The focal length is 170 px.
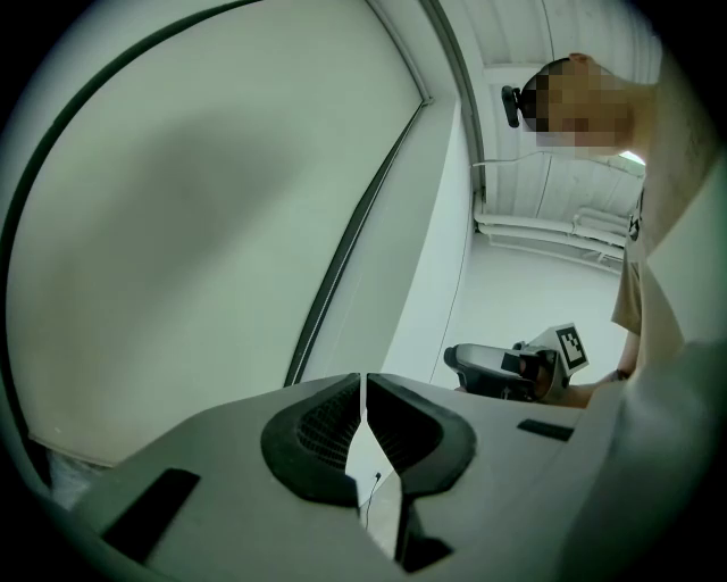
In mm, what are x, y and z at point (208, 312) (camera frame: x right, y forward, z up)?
(-309, 269, -42)

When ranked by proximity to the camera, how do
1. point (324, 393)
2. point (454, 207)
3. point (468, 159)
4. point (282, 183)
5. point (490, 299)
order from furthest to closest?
point (490, 299)
point (468, 159)
point (454, 207)
point (282, 183)
point (324, 393)

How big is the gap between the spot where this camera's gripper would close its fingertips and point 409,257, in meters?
0.354

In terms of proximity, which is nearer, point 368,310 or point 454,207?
point 368,310

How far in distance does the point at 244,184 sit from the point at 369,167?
17.39 inches

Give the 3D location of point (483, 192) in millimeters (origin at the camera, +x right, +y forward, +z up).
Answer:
(1253, 1456, 1043)

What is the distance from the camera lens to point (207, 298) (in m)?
0.265

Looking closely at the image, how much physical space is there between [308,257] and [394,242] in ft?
0.784

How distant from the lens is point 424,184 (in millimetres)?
481

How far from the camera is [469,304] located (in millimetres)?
1632

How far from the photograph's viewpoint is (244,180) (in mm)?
270

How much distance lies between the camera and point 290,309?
1.407ft

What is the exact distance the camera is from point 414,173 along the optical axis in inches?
20.73

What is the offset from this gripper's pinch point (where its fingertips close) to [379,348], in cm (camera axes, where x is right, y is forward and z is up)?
(2.6, 26.4, -7.6)

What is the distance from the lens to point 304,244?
1.398ft

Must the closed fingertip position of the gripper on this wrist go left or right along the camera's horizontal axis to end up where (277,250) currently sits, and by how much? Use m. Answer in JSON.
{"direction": "left", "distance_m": 0.212}

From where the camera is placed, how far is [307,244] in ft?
1.419

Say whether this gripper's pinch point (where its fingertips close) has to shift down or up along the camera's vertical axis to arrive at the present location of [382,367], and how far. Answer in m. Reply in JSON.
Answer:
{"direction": "down", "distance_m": 0.115}

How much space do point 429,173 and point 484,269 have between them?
161.5cm

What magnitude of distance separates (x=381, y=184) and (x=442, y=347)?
100.5 cm

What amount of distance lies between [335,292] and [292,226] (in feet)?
0.731

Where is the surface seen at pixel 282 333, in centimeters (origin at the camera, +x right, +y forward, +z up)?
(-21.7, 42.0, -11.2)

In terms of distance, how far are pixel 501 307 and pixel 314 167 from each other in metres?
1.921

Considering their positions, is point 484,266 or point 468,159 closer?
point 468,159

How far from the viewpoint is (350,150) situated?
457 mm

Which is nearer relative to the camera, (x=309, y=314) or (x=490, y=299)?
(x=309, y=314)

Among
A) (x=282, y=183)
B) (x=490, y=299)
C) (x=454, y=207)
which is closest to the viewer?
(x=282, y=183)
